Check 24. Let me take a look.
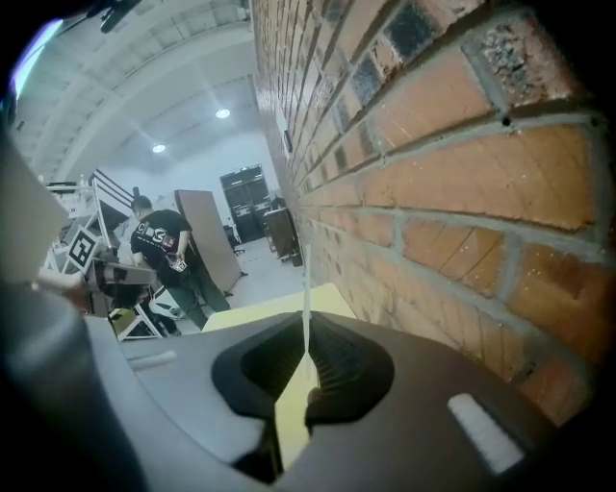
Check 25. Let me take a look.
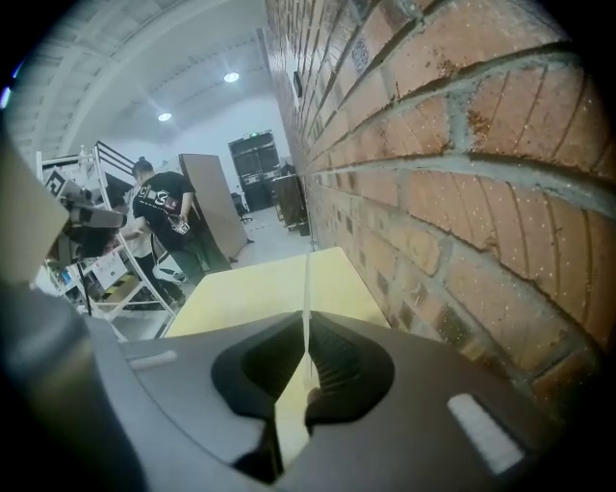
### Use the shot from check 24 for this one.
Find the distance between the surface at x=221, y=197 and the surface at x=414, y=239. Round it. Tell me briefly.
Somewhere around 5.9 m.

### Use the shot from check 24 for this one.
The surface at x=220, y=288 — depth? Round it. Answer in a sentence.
It's about 2.1 m away.

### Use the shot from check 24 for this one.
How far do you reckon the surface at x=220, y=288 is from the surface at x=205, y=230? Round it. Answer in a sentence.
I get 1.0 m.

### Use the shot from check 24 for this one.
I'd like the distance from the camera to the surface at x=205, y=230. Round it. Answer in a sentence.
It's 2.1 m away.

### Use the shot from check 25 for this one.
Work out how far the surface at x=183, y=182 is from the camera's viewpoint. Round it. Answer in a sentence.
It's about 1.0 m away.

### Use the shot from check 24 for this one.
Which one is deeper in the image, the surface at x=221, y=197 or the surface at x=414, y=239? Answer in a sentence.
The surface at x=221, y=197 is further.

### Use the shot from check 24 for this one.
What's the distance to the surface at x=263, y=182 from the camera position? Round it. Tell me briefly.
Looks like 5.0 m.

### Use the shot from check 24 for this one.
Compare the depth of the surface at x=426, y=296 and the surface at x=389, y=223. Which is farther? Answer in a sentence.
My answer is the surface at x=389, y=223.

